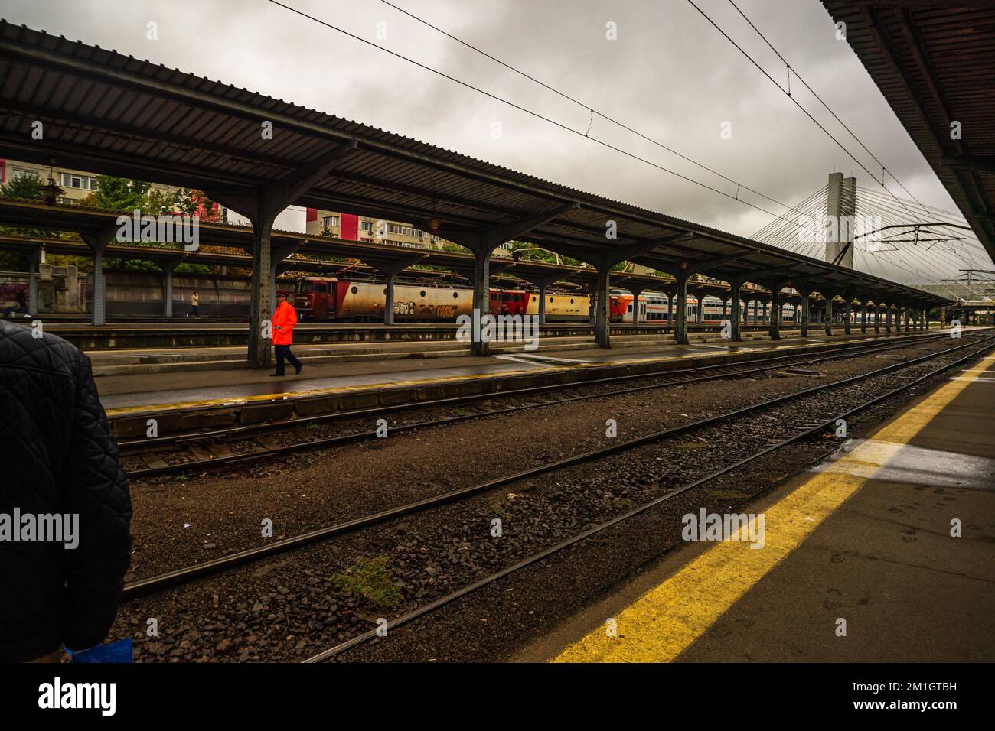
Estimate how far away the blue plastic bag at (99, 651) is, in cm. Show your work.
Edges: (69, 654), (133, 650)
Actual span ~ 18.5 cm
Apparent span = sqrt((133 - 69)**2 + (654 - 650)**2) = 64 px
Focal length ~ 530 px
Distance from the camera = focal length * actual span / apparent span = 530 * 18.5 / 64 = 153.2 cm
